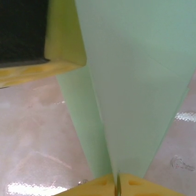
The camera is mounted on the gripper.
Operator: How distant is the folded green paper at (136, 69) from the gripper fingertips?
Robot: 6.0cm
